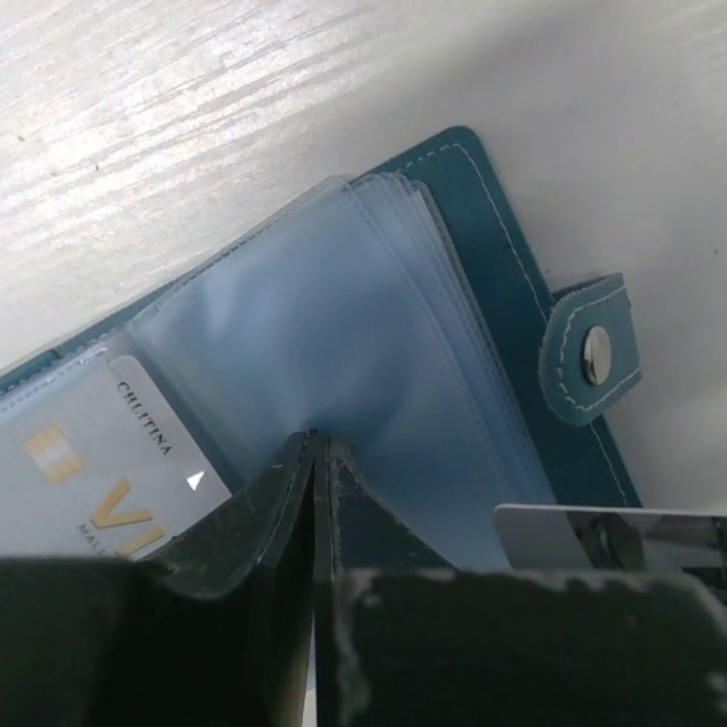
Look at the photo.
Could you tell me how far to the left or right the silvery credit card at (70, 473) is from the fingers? left by 5.3 centimeters
